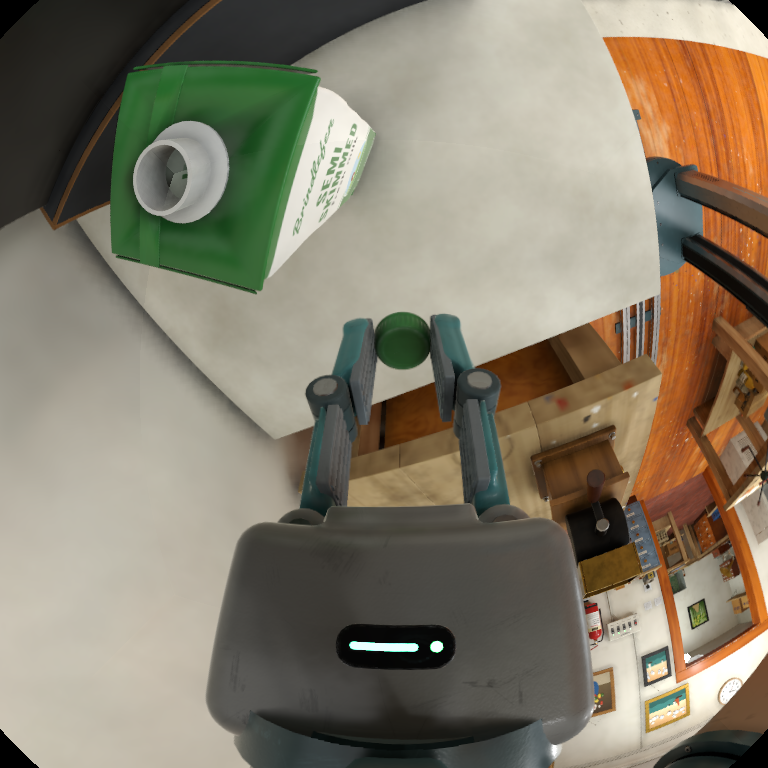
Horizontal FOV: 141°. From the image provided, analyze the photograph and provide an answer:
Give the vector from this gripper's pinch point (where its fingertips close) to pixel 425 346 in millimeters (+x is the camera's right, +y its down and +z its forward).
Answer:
(10, -5, 3)

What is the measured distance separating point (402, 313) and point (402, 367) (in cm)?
2.6

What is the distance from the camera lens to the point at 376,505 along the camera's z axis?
1.722 ft

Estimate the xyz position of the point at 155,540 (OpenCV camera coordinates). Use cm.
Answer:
(-27.3, 18.7, 26.8)

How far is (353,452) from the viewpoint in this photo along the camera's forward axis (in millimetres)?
555

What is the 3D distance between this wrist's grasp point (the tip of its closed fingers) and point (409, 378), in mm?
269

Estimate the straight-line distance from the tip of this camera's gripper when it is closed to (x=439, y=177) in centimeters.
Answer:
21.0

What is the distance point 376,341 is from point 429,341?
0.02 m

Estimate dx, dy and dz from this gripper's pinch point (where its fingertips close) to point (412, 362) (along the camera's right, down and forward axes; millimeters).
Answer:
(5, 2, 10)

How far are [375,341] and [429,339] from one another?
0.02 metres

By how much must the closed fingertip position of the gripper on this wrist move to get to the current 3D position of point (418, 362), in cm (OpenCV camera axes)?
(0.8, 0.2, 0.9)

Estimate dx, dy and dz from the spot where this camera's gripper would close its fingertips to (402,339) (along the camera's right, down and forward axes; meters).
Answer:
(0.000, -0.008, 0.001)

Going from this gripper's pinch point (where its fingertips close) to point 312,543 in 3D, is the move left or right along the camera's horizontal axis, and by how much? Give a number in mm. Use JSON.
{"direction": "left", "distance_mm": 22}

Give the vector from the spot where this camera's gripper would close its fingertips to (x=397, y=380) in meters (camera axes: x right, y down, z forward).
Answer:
(0.009, 0.008, 0.271)

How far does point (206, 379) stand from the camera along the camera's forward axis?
436 mm

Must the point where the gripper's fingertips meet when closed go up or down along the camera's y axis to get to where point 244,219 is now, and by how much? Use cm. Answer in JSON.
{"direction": "up", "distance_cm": 3.4}

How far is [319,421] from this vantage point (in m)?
0.10

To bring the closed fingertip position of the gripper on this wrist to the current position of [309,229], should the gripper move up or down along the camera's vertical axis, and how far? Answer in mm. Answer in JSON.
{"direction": "up", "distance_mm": 57}

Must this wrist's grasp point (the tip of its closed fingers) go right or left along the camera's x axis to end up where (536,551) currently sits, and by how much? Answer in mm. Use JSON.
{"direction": "right", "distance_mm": 19}

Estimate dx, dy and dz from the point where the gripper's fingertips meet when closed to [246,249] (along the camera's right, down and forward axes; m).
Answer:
(-0.049, -0.028, -0.056)
